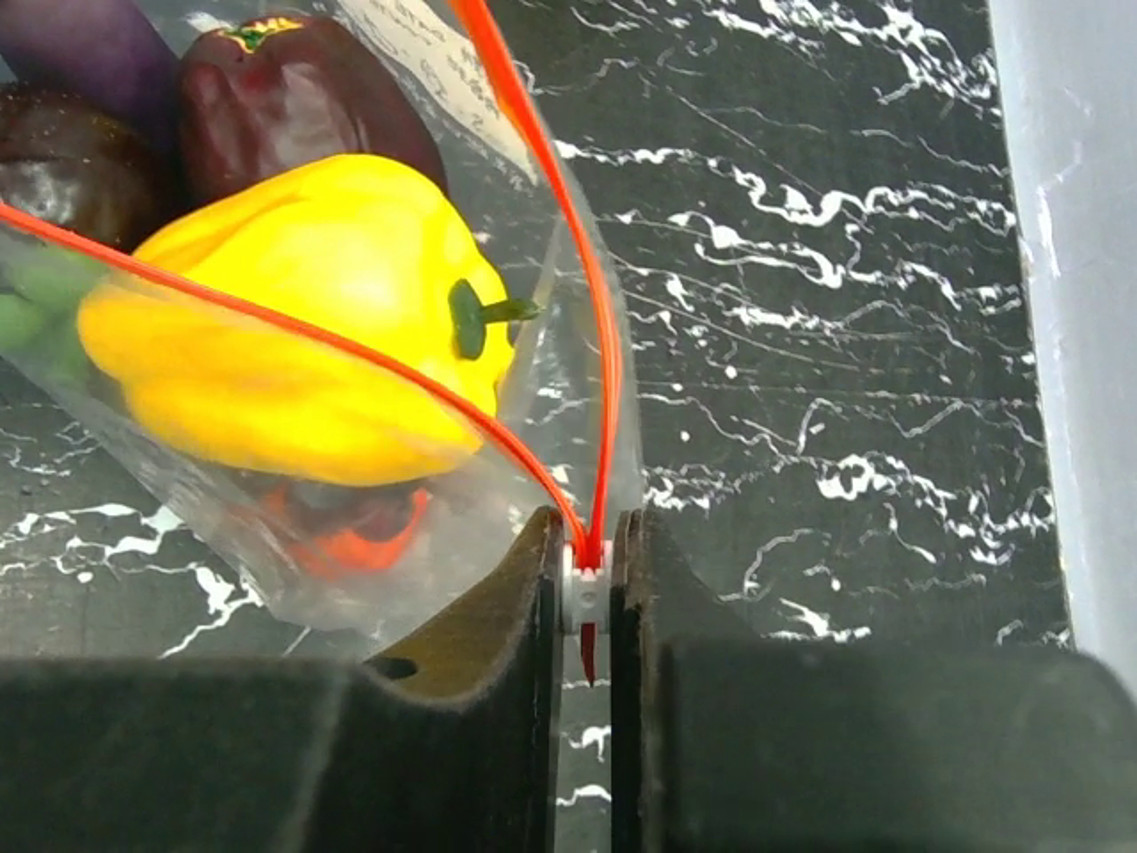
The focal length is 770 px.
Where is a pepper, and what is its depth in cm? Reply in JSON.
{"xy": [292, 96], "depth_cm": 18.9}
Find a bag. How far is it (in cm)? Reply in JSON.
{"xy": [354, 461], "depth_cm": 17.4}
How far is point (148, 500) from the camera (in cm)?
30.8
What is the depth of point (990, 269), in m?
0.542
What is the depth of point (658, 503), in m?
0.403
